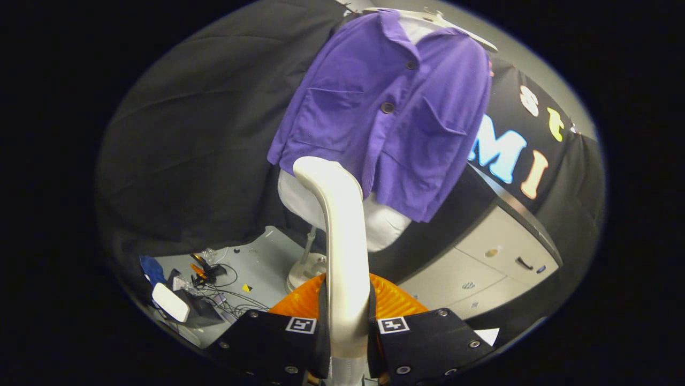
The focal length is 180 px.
For this image, determine the depth of pixel (x=304, y=296). [centimetres] -> 9.6
As seen in the photo, which lies farther from the camera: the white mannequin at (x=382, y=225) or the soft purple shirt at (x=385, y=106)? -> white mannequin
Verify: pixel (x=313, y=292) has smaller depth from the camera than pixel (x=223, y=162). Return a boolean. -> true
How much farther from the camera is pixel (x=352, y=130) than pixel (x=410, y=314) in centimetres? -> 21.6
Pixel (x=282, y=252) or pixel (x=389, y=125): which one is farther away from the camera? -> pixel (x=282, y=252)
Can you estimate how far the soft purple shirt at (x=385, y=106) is from the white mannequin at (x=382, y=225) in centimetres? -> 25.2
